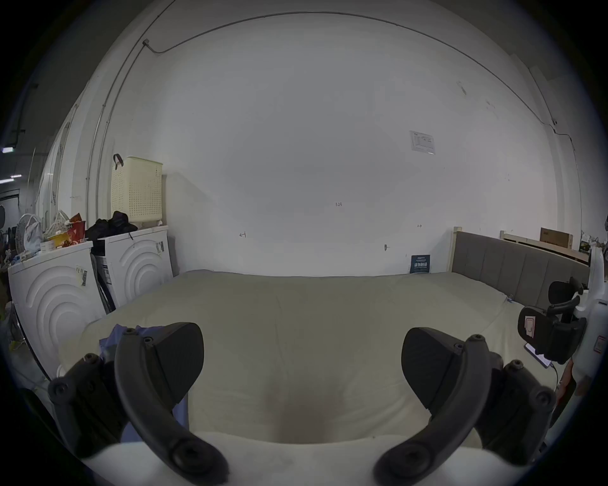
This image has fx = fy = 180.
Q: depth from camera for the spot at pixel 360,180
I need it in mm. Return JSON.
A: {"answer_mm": 1084}
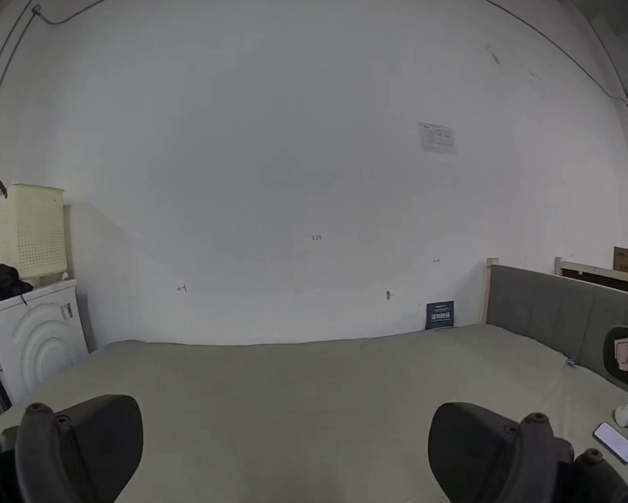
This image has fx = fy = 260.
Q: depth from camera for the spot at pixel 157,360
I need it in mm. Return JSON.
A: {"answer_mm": 837}
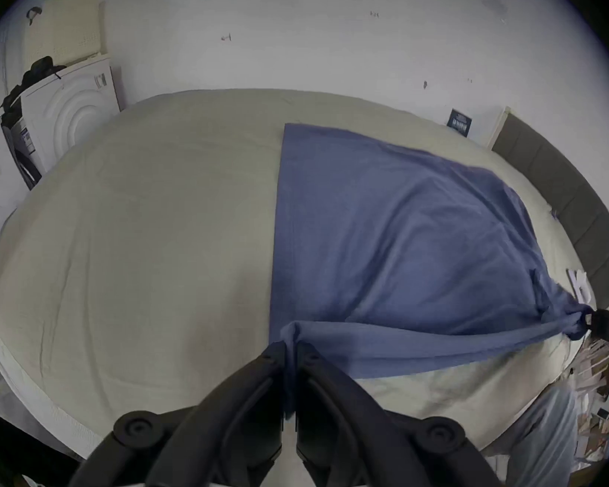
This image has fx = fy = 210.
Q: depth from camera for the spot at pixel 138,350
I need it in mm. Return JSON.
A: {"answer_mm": 127}
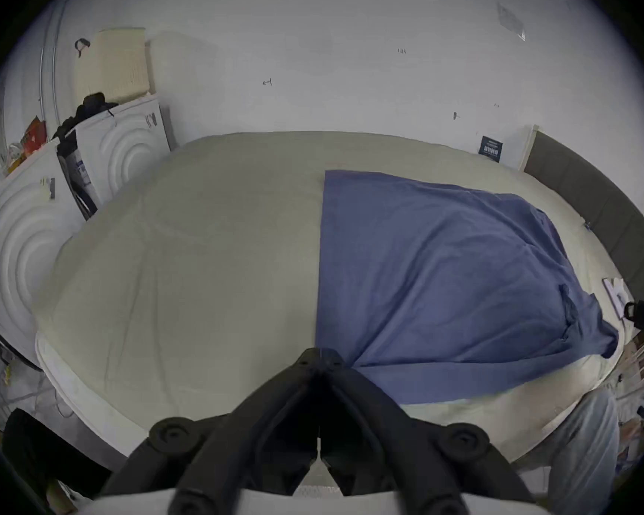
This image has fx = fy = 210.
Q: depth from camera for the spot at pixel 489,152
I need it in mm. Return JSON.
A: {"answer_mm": 898}
